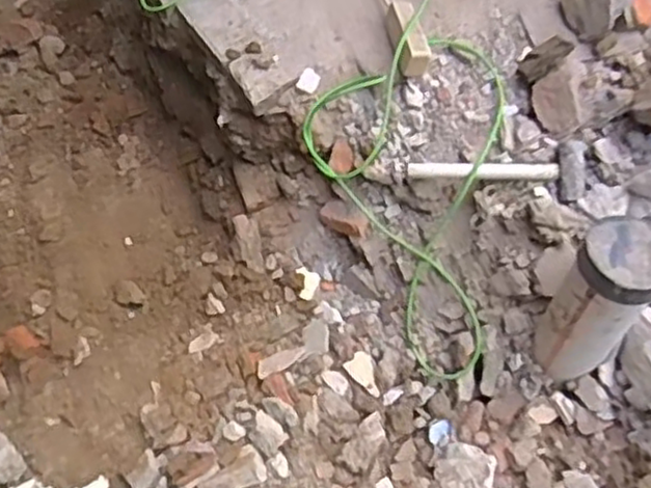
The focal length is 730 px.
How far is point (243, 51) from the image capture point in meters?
1.39

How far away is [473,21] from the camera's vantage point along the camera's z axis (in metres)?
1.46

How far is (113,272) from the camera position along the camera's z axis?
1581 mm

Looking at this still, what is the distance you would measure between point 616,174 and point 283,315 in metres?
0.67

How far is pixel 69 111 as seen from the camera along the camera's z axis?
5.698 feet

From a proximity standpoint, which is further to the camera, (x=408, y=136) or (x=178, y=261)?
(x=178, y=261)

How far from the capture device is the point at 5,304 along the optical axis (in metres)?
1.58

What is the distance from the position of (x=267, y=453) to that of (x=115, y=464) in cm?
29.2

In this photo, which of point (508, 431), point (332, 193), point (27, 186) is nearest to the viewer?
point (508, 431)

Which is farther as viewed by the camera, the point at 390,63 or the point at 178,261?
the point at 178,261

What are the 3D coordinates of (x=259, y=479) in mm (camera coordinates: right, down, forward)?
(-121, 412, 1365)

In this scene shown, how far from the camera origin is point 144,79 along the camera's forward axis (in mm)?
1789

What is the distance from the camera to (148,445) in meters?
1.41

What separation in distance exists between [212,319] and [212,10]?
62.9cm

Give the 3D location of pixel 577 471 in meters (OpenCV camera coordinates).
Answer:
(0.412, 0.368, 1.298)

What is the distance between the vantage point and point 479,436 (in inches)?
53.05

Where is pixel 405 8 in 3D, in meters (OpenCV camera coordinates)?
(0.154, -0.454, 1.379)

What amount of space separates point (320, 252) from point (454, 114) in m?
0.40

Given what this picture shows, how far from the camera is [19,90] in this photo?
1.74m

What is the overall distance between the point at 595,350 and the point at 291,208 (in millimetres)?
622

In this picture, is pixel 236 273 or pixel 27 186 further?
pixel 27 186

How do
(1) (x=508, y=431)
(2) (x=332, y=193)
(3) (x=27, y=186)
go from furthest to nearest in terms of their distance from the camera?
(3) (x=27, y=186) → (2) (x=332, y=193) → (1) (x=508, y=431)

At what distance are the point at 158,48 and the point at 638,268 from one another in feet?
3.55
